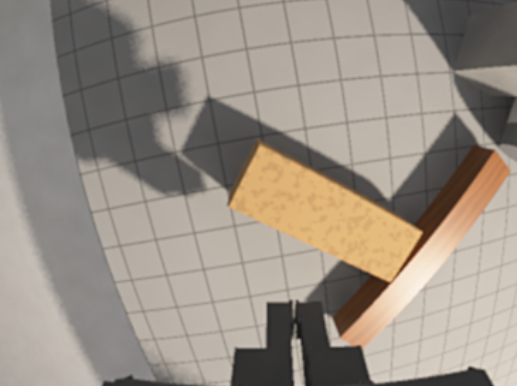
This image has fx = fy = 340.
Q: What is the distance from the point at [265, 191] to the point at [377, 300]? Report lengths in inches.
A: 3.7
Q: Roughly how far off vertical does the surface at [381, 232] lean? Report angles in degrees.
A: 90
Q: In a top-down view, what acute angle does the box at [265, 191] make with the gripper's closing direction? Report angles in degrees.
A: 28
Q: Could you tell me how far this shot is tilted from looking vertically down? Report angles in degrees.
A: 14
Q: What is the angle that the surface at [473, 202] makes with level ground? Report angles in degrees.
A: 0
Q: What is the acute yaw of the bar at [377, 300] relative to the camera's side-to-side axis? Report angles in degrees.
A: 53
